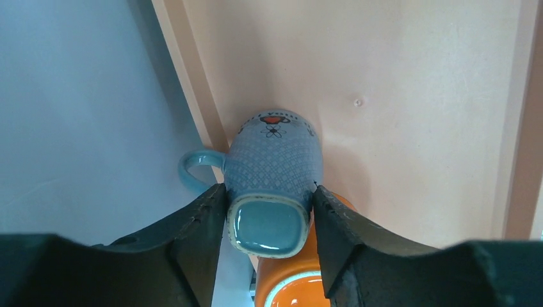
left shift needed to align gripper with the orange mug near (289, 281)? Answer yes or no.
no

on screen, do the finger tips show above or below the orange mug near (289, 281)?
above

